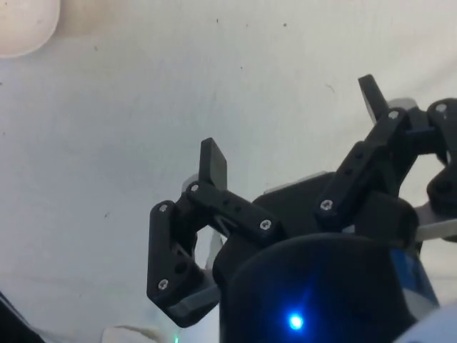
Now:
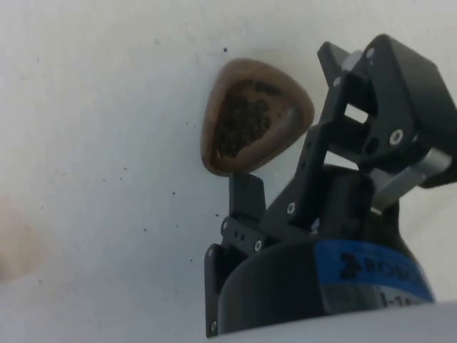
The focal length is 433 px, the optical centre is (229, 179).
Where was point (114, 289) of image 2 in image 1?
[161, 82]
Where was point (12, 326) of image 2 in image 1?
[44, 97]
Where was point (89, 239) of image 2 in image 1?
[164, 18]
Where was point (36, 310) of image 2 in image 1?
[77, 84]
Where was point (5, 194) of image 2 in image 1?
out of view
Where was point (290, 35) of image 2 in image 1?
out of view
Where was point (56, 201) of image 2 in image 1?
out of view
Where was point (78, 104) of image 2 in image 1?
out of view
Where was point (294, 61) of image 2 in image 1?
out of view
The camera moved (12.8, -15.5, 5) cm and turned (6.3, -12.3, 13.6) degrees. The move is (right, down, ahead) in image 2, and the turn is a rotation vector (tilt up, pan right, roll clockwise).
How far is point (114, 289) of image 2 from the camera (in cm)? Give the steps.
Match in image 1: (161, 82)
Lens distortion: small
With the camera's turn undone = (161, 82) rotated by (-6.3, 12.3, -13.6) degrees = (239, 139)
Parallax in y = 139 − 289 = -150 px
Pixels from centre = 139 − 179 = -40 px
Depth = (focal length × move down − pixels from centre × move ahead) ÷ parallax = (433 × (-15.5) − (-40) × 5) ÷ (-150) = (-6711.5 − (-200)) ÷ (-150) = -6511.5 ÷ (-150) = 43.4 cm
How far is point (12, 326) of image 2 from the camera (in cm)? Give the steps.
Match in image 1: (44, 97)
Lens distortion: small
With the camera's turn undone = (44, 97) rotated by (-6.3, 12.3, -13.6) degrees = (139, 181)
Parallax in y = 181 − 326 = -145 px
Pixels from centre = 181 − 179 = 2 px
Depth = (focal length × move down − pixels from centre × move ahead) ÷ parallax = (433 × (-15.5) − 2 × 5) ÷ (-145) = (-6711.5 − 10) ÷ (-145) = -6721.5 ÷ (-145) = 46.4 cm
